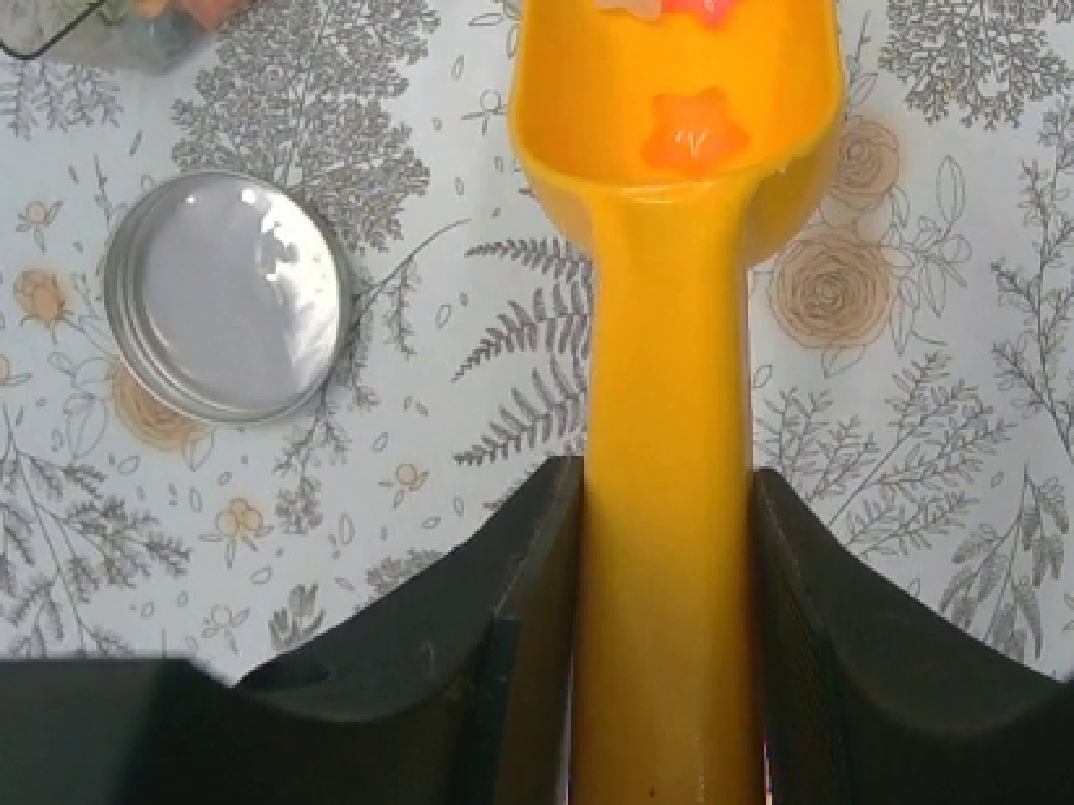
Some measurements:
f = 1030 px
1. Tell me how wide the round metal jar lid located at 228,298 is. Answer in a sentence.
The round metal jar lid located at 228,298 is roughly 8.7 centimeters across.
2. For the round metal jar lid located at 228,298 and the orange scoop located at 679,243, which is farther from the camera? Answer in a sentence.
Comparing the round metal jar lid located at 228,298 with the orange scoop located at 679,243, the object at greater depth is the round metal jar lid.
